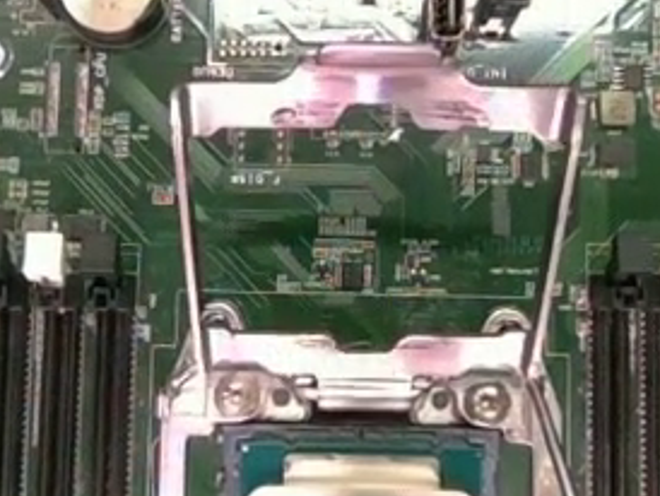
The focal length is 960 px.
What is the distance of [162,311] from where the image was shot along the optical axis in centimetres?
18.5

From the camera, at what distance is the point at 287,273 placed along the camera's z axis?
0.186 meters

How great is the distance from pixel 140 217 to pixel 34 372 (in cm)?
3.5

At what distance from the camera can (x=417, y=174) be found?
18.7 centimetres

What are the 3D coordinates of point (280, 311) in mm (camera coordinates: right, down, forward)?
(-10, 12, 185)

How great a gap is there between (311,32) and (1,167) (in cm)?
6.7

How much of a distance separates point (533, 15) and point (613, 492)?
93mm

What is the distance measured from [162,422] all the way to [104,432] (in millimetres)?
11

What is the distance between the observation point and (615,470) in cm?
18.2

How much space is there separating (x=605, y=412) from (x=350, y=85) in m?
0.085

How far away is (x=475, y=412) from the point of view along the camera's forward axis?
7.07 inches

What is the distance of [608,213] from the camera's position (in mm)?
187

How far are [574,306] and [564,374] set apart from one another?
0.013 m

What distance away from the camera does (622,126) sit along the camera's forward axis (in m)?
0.187

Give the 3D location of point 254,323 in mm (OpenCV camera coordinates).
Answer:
(-15, 14, 185)

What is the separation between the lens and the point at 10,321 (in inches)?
7.12

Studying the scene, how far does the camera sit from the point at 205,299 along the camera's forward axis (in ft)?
0.598

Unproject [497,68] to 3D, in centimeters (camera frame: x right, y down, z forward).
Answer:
(3.3, -3.6, 18.8)
